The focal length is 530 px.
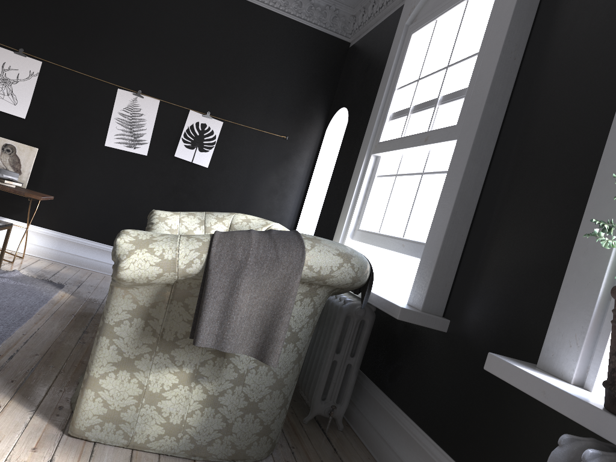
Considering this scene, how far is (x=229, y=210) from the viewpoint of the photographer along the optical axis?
6.42m

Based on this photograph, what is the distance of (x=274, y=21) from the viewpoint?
634 cm

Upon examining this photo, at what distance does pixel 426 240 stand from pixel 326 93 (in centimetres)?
397

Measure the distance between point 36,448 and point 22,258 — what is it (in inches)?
157

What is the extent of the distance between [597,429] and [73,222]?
5.74 m

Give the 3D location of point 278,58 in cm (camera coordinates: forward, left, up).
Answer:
(639, 36, 219)

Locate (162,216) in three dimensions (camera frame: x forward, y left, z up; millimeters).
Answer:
(4529, 1234, 216)

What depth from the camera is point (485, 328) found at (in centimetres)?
252

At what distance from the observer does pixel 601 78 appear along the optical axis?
2252 mm

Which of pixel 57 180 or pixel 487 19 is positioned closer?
pixel 487 19

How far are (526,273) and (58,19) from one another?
221 inches

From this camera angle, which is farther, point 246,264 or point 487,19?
point 487,19

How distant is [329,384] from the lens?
11.2ft

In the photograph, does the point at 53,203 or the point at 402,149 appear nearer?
the point at 402,149

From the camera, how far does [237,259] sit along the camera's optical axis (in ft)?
7.03

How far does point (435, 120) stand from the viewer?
3.48m

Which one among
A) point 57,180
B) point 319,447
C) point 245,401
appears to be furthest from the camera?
point 57,180

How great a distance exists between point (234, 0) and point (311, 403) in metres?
4.84

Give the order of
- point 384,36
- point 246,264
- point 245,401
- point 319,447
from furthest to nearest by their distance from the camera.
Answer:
point 384,36 > point 319,447 > point 245,401 > point 246,264

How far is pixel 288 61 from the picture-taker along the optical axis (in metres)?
6.43

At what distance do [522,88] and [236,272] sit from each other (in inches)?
71.1

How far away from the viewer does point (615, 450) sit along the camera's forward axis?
1.51 metres

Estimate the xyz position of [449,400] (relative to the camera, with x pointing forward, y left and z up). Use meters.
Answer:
(2.63, -0.70, -0.78)
